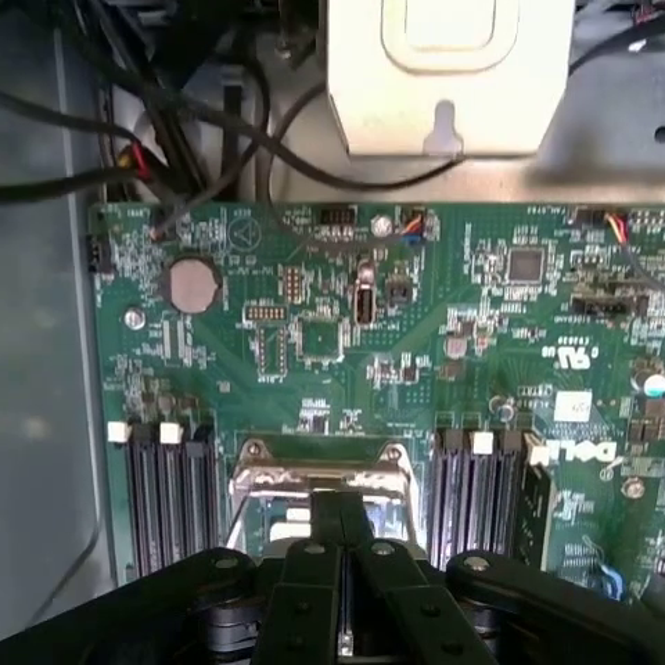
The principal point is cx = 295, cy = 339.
so where's the chip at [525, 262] relative to the camera? x, y, z please, in mm, axes x right, y down, z forward.
=> (83, -27, 196)
